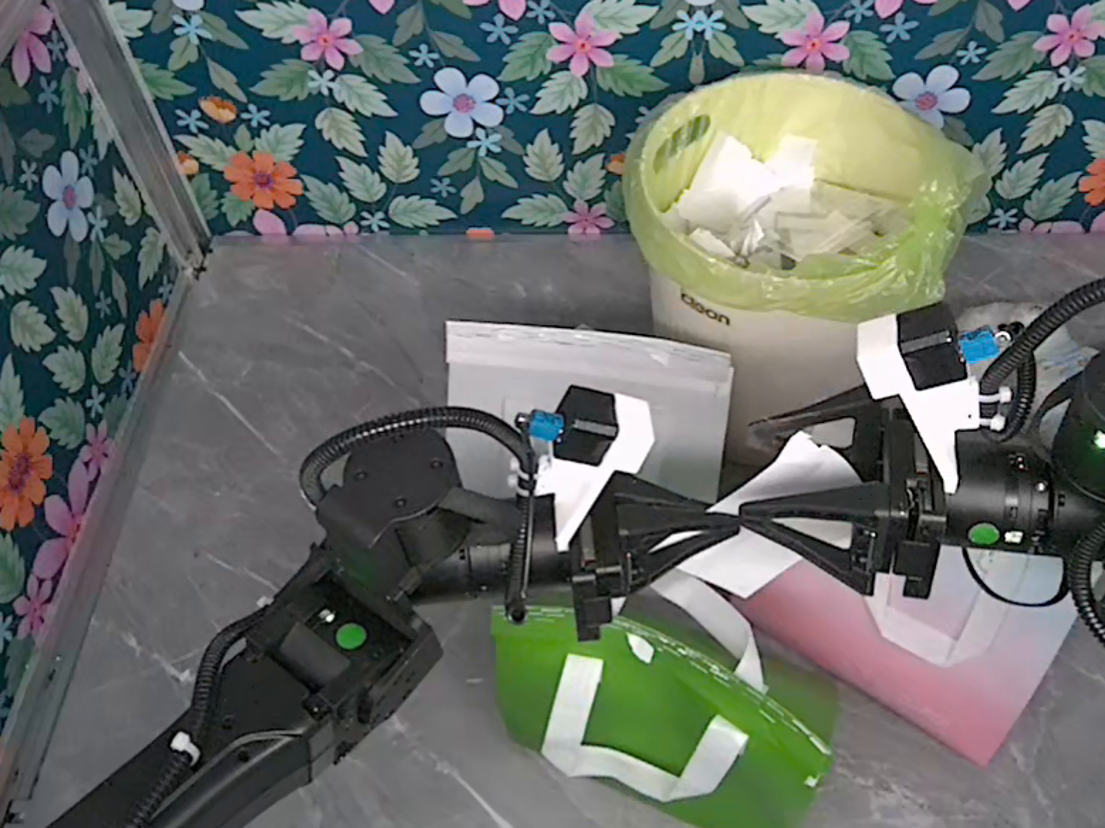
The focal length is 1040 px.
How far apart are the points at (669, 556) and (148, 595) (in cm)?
59.0
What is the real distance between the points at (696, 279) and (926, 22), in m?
0.43
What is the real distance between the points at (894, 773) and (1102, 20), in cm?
74.8
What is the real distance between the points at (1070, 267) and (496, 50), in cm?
69.5
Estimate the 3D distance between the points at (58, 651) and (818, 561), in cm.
78.7
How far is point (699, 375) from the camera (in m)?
0.83
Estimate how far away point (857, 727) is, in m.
0.87
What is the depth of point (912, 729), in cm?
85.5
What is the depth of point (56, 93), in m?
1.00
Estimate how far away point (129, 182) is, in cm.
114.9
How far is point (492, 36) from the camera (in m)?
1.06
